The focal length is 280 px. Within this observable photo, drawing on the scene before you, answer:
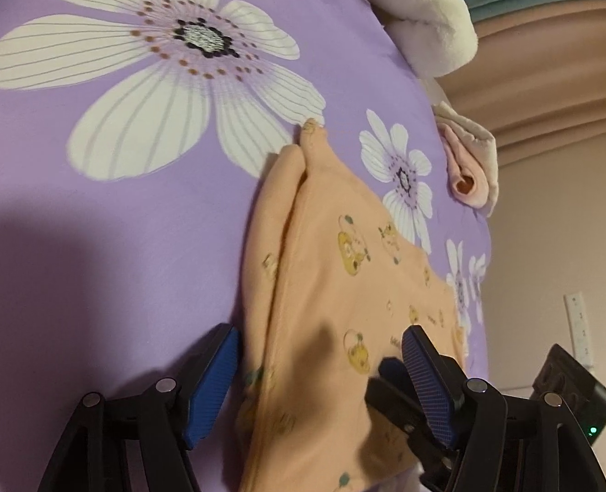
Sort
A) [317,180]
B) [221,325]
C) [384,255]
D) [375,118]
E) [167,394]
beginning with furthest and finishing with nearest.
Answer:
1. [375,118]
2. [384,255]
3. [317,180]
4. [221,325]
5. [167,394]

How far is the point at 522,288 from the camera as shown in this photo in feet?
3.314

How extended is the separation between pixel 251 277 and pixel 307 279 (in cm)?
3.3

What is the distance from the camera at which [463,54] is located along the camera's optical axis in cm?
34.3

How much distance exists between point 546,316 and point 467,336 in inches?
31.78

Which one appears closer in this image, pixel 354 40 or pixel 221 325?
pixel 221 325

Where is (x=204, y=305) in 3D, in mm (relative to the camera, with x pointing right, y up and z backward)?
(-39, -23, -104)

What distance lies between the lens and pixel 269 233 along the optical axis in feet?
0.428

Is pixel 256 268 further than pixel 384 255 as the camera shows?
No

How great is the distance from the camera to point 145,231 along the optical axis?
0.304 ft

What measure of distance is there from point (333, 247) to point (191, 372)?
4.42 inches

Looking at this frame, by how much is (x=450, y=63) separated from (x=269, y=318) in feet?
1.684

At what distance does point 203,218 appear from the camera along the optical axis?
0.115 m

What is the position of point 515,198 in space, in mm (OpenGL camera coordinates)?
(1156, 274, -1217)

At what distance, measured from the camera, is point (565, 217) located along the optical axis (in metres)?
0.959

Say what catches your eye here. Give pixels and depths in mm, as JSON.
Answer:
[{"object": "bed", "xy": [97, 240], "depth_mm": 77}, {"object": "orange garment", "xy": [326, 322], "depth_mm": 141}]

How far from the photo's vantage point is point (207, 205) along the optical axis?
0.119 metres

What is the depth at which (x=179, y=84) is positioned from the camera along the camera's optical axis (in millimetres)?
121
